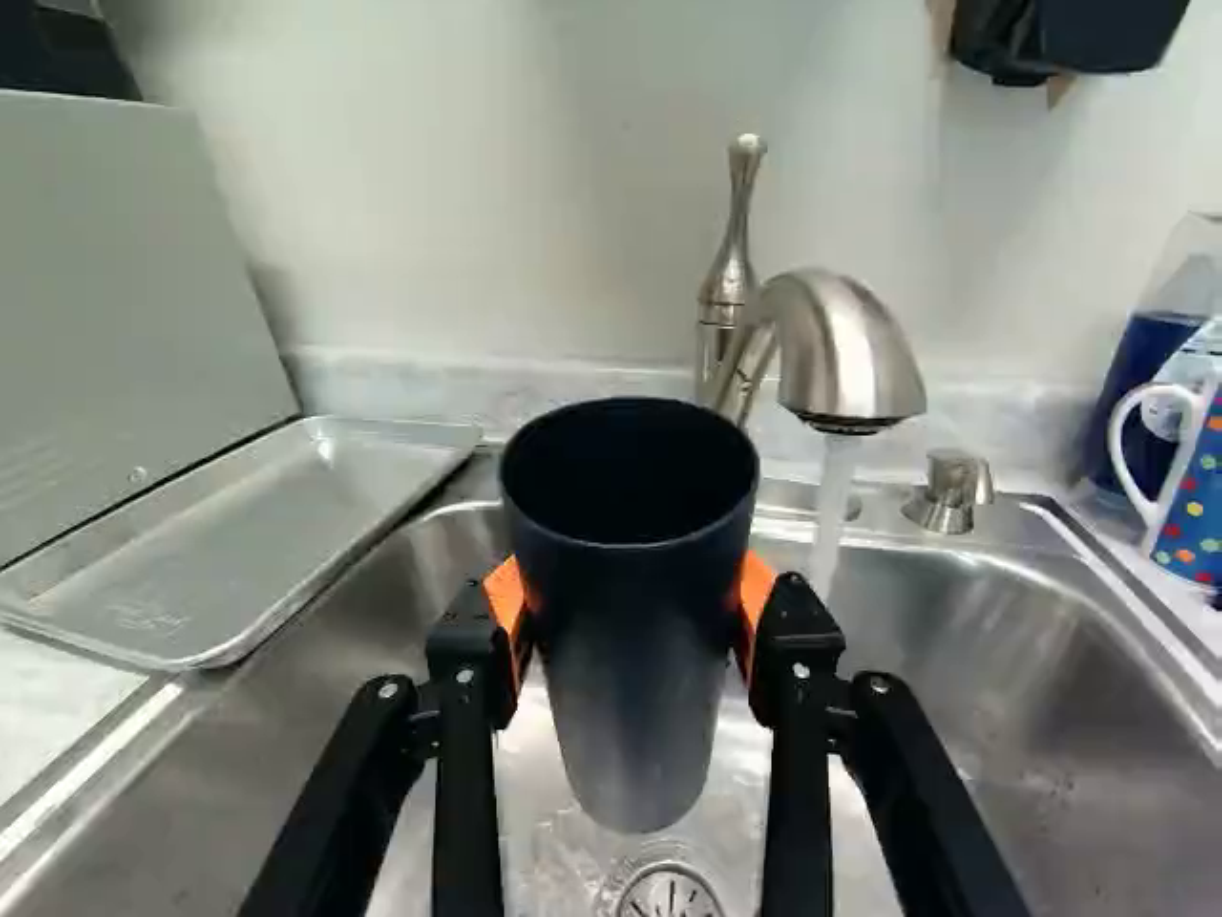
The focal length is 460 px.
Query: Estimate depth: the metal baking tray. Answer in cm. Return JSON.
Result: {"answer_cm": 33.6}
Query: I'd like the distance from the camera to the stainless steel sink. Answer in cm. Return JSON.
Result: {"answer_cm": 27.4}
